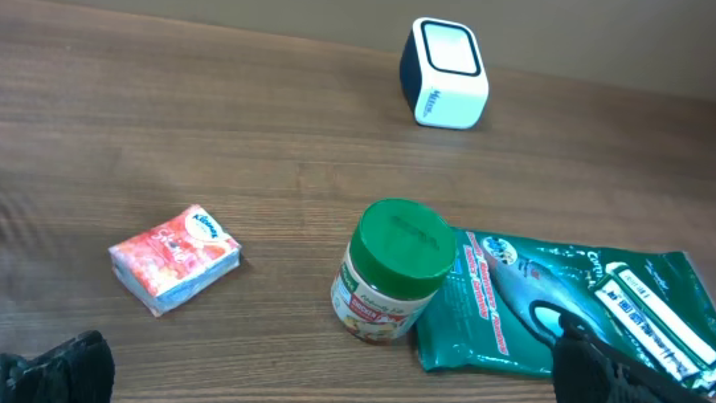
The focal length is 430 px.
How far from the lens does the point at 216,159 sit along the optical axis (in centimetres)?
39.8

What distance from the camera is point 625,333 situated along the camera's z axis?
0.365 m

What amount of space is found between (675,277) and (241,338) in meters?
0.416

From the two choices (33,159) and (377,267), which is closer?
(377,267)

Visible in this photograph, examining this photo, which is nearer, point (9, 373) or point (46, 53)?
point (9, 373)

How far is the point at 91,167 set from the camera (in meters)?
0.352

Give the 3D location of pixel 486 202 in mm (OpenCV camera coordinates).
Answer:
(134, 1, 460)

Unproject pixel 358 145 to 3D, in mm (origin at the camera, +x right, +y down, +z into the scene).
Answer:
(-1, -61, 472)

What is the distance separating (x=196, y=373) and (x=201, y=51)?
1.336 ft

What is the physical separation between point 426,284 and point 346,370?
87 millimetres

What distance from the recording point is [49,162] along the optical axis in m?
0.345

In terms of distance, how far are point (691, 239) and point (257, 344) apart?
504 mm

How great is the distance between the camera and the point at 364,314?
0.286 meters

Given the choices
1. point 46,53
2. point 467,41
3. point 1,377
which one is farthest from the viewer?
point 467,41

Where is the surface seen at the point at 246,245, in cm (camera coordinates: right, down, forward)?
(-8.9, 3.6, 33.9)

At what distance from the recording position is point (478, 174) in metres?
0.491

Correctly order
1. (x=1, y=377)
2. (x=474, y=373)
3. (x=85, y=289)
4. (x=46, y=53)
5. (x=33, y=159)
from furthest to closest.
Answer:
1. (x=46, y=53)
2. (x=33, y=159)
3. (x=474, y=373)
4. (x=85, y=289)
5. (x=1, y=377)

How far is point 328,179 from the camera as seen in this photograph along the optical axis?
41.9 centimetres

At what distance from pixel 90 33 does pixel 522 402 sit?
58.3cm

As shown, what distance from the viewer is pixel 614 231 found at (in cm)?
48.3

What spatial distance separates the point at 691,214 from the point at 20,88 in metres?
0.766

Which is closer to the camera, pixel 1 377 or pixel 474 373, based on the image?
pixel 1 377

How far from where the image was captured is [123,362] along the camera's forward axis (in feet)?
0.836
